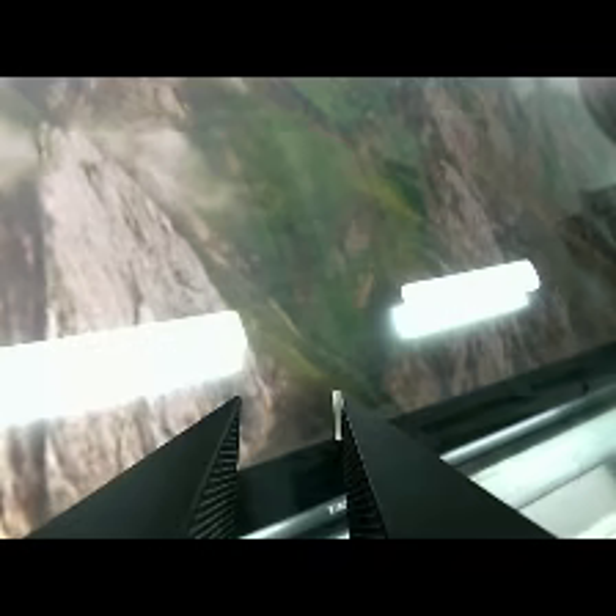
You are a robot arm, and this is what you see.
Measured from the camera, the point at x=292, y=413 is 0.498 meters away.
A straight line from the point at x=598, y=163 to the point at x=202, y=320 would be 0.627 meters long.
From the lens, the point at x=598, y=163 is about 0.855 meters away.
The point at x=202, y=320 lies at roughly 0.487 meters from the camera.
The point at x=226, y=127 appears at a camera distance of 0.565 meters.
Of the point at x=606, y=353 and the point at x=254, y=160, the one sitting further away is the point at x=606, y=353.
